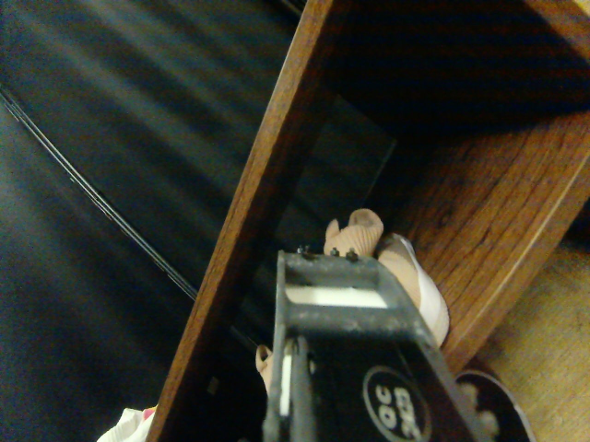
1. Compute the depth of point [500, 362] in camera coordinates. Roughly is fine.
206 millimetres
